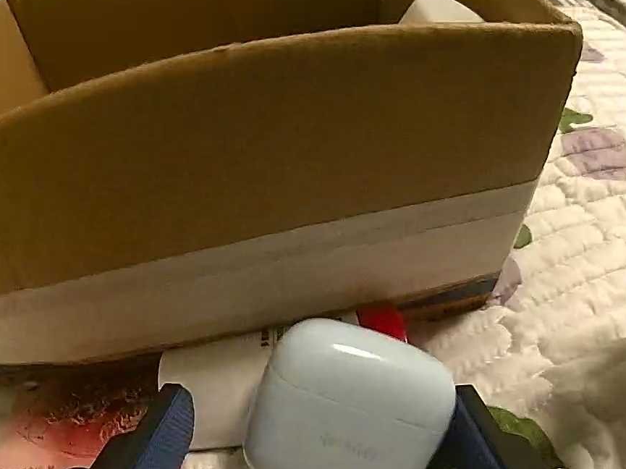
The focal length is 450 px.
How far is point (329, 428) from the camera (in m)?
0.098
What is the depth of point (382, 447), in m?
0.098
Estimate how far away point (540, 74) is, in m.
0.076
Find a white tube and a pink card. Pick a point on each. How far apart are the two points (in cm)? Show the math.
White tube: pixel (211, 390), depth ≈ 12.0 cm
Pink card: pixel (52, 433), depth ≈ 12.3 cm
Gap across the image ≈ 6.2 cm
Depth gap = 12.3 - 12.0 = 0.3 cm
Straight-line distance = √(gap across the image² + depth gap²) = √(6.2² + 0.3²) = 6.2 cm
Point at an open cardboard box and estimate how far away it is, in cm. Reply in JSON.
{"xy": [204, 173], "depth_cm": 8.1}
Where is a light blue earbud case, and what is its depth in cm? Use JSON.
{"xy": [352, 413], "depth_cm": 9.7}
